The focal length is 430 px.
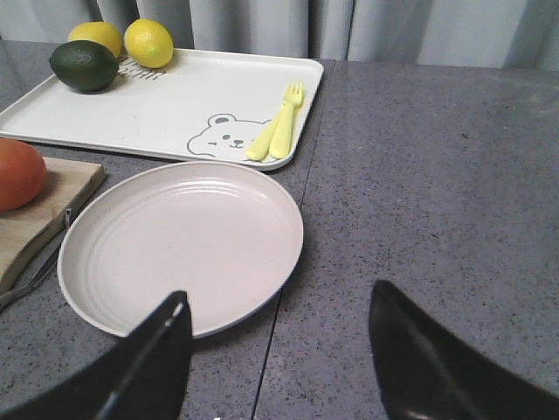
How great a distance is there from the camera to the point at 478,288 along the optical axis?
13.06 inches

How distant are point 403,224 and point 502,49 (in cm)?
38.0

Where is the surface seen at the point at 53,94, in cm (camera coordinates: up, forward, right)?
(15.0, 60.9, -32.3)

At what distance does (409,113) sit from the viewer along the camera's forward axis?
0.533 metres

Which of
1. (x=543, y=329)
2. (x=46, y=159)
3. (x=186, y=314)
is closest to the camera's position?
(x=186, y=314)

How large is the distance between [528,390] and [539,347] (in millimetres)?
273

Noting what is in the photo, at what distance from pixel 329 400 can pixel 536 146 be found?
0.364m

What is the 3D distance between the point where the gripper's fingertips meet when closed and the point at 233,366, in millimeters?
197

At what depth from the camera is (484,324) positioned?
0.308 metres

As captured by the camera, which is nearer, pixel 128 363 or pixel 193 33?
pixel 128 363

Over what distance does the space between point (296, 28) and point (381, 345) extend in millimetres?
625

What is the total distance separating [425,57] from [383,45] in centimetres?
6.7

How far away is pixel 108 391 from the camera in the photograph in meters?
0.070

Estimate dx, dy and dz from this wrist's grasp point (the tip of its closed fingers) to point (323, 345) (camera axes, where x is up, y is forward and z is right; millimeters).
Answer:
(-69, 184, 28)

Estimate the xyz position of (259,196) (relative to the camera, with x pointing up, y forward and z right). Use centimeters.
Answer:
(0.4, 40.5, -2.1)

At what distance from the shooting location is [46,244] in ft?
1.246

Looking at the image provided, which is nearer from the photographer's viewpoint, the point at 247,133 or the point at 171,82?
the point at 247,133

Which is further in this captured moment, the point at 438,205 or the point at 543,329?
the point at 438,205

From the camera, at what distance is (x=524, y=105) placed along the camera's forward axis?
0.534m

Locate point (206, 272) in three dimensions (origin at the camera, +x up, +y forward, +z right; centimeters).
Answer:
(-5.9, 35.3, -6.3)

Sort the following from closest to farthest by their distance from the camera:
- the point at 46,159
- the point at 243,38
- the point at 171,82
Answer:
the point at 46,159 < the point at 171,82 < the point at 243,38

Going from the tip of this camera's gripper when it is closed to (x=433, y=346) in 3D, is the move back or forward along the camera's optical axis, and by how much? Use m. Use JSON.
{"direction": "back", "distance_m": 0.036}

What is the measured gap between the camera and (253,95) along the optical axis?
57.4cm

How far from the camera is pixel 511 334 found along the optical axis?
0.301m

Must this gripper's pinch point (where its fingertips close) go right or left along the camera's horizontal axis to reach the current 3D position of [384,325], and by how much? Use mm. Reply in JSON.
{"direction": "right", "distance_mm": 23}

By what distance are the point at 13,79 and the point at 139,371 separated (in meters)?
0.748

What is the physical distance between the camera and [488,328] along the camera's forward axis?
305 millimetres
